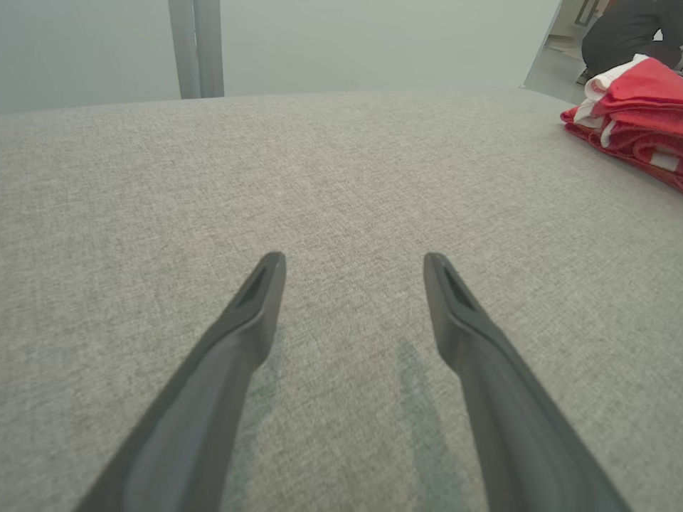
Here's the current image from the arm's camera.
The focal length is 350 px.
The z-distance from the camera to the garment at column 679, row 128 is 25.1 centimeters.
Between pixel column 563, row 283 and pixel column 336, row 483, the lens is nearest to pixel column 336, row 483.
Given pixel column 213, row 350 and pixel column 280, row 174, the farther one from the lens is pixel column 280, row 174.
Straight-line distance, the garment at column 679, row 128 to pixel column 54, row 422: 40.0 centimeters.
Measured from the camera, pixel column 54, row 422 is 8.9 centimeters away.
